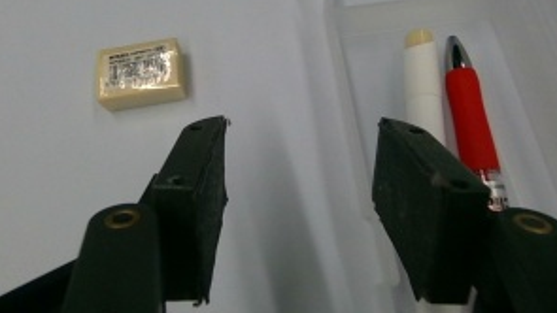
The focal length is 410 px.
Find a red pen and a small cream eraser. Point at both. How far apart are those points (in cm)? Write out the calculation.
Red pen: at (469, 110), depth ≈ 14.4 cm
Small cream eraser: at (140, 70), depth ≈ 15.9 cm
Difference in the image plane ≈ 12.1 cm
Depth difference = 15.9 − 14.4 = 1.5 cm
Straight-line distance = √(difference in the image plane² + depth difference²) = √(12.1² + 1.5²) = 12.2 cm
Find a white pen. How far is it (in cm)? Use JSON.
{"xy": [425, 85], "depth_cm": 14.9}
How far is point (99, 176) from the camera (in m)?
0.157
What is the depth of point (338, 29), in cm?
16.8
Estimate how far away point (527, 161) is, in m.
0.146
